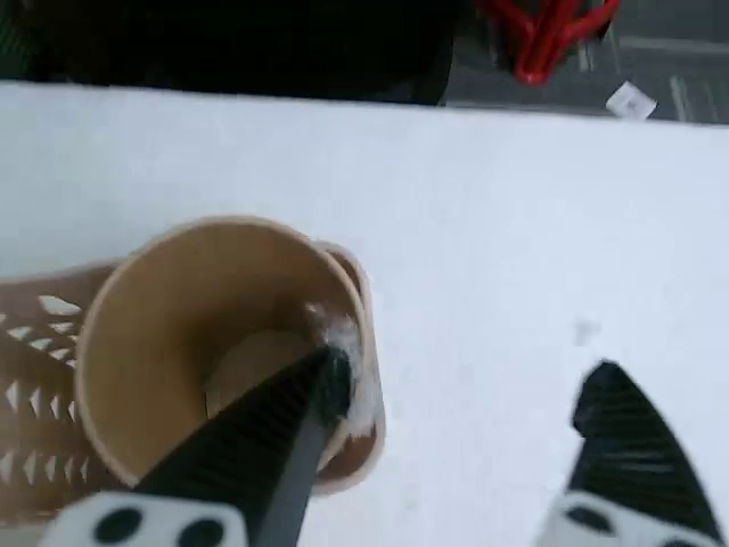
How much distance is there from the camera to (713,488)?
28.7 centimetres

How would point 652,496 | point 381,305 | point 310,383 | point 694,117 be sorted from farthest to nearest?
point 694,117
point 381,305
point 310,383
point 652,496

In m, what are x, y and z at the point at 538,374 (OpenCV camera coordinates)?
(0.097, 0.060, 0.305)

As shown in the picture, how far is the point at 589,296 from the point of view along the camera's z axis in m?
0.32

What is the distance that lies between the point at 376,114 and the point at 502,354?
7.06 inches

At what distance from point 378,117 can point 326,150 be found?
0.04m

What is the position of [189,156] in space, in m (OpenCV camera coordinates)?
(-0.121, -0.077, 0.337)

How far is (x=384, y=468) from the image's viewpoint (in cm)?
28.9

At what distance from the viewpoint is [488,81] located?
126.3 centimetres

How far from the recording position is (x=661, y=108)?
4.144 feet

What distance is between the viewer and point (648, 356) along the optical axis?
310 mm

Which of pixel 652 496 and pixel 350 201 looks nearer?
pixel 652 496

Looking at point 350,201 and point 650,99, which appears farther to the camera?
point 650,99

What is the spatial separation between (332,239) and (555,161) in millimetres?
158

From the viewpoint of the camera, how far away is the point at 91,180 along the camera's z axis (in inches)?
13.00

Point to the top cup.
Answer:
[221,342]

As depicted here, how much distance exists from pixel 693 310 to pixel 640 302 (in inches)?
1.28

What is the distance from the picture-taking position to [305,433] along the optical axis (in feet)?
0.34
